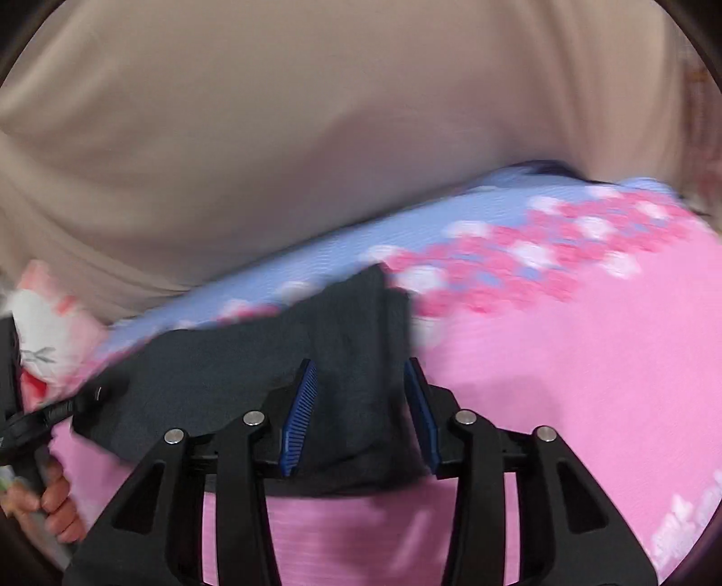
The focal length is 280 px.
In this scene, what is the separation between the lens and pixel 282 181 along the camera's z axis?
0.26 m

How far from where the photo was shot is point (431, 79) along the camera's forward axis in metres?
0.19

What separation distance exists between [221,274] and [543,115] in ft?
1.55

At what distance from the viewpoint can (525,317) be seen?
0.17 m

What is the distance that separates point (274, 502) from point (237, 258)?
30.9 cm

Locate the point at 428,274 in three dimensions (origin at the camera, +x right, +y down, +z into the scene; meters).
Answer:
(0.060, -0.018, 0.238)

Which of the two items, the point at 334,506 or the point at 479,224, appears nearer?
the point at 334,506

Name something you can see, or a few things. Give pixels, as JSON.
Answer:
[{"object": "pants", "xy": [217, 374]}]

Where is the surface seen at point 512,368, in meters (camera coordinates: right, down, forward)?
(0.095, 0.046, 0.149)

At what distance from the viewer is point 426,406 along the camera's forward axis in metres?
0.09

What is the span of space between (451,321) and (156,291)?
1.495 feet

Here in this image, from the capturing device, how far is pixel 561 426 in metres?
0.11

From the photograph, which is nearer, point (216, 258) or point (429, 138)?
point (429, 138)

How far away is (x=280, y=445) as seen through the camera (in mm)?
70

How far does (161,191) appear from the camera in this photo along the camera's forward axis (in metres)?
0.24

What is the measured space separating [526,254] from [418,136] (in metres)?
0.15

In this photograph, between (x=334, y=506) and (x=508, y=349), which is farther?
(x=508, y=349)

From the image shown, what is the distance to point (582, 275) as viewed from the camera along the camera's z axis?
0.549ft
